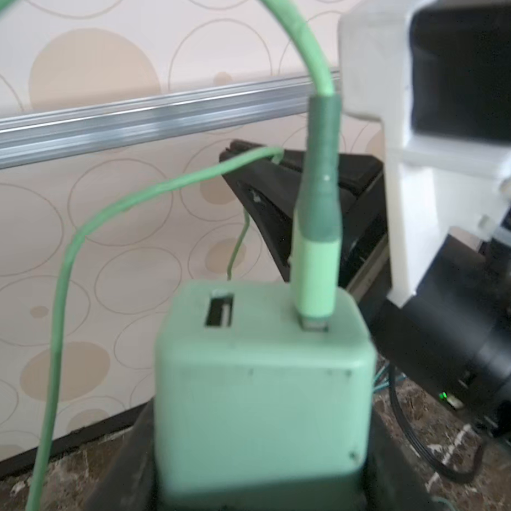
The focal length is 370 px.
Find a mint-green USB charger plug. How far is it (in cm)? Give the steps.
Position in the image: (263, 387)
Endpoints: (154, 408), (370, 408)
Apparent size = 370 - 154 = 216 px
Actual size ≈ 3.8 cm
Distance = focal length * actual size / apparent size = 370 * 3.8 / 216 = 6.5 cm
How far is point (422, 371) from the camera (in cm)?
13.9
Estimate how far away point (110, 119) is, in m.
0.30
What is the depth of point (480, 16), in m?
0.08
